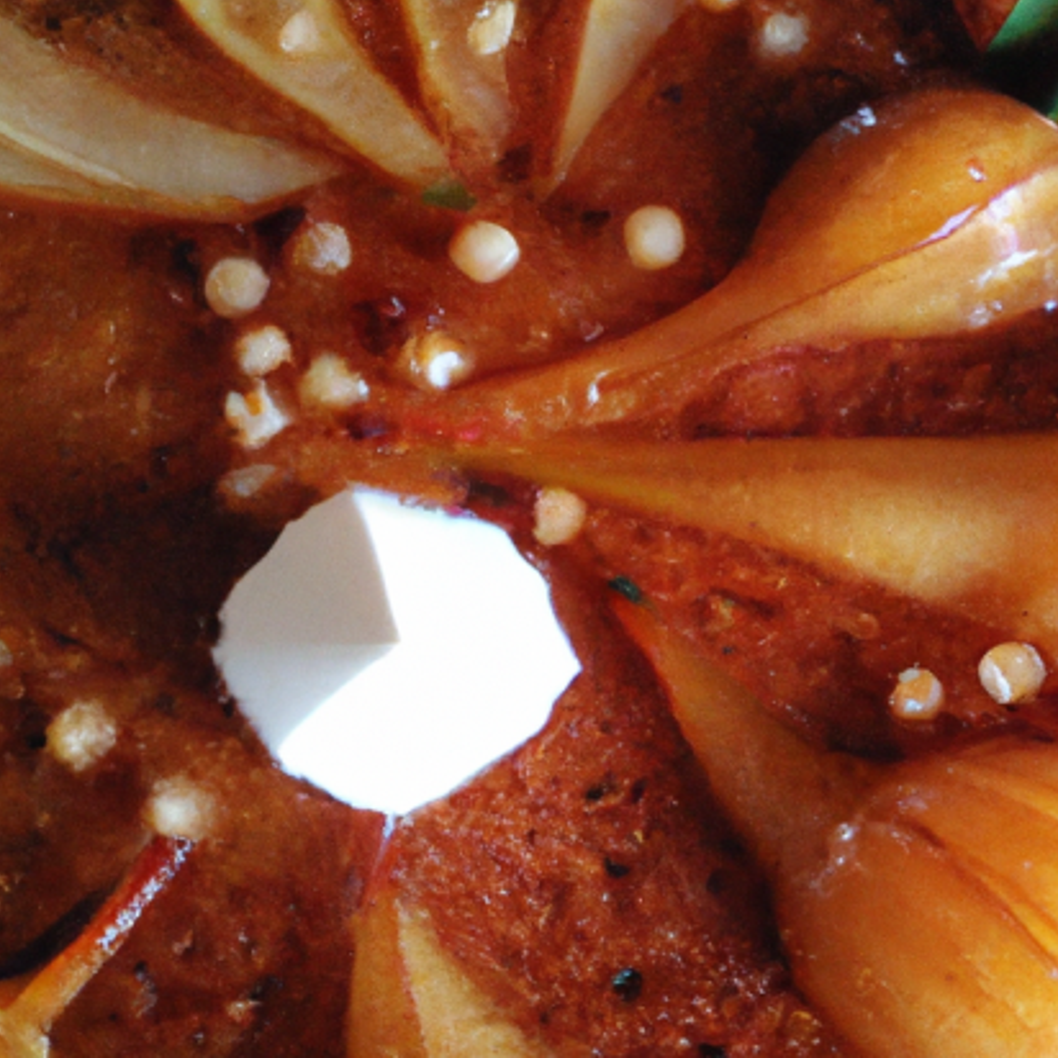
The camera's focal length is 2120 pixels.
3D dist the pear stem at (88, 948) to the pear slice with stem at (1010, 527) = 11.2 centimeters
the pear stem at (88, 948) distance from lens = 23.5 centimeters
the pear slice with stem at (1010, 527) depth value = 23.7 centimeters
